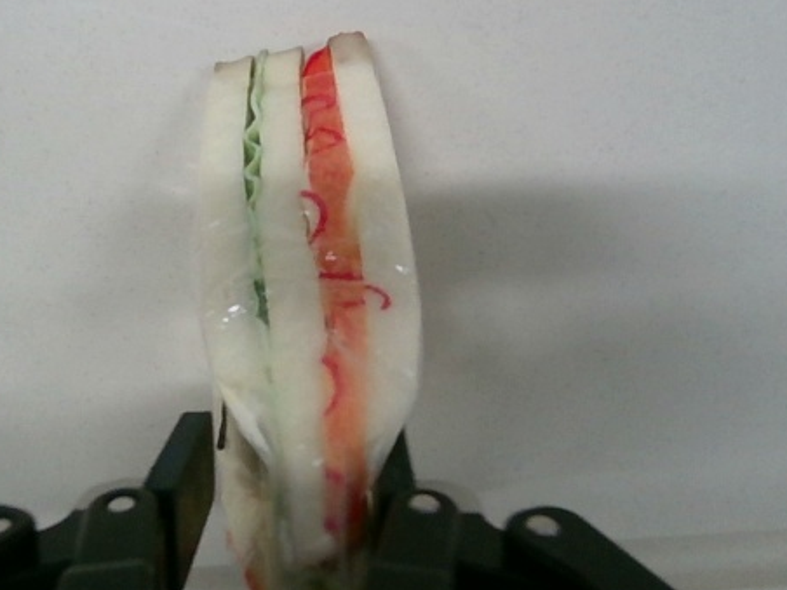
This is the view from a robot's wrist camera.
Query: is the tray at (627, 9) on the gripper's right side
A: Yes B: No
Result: A
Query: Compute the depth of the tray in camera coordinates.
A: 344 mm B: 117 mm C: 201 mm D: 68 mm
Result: C
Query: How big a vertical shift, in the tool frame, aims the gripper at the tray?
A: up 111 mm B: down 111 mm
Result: A
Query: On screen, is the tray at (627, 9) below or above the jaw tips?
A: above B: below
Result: A
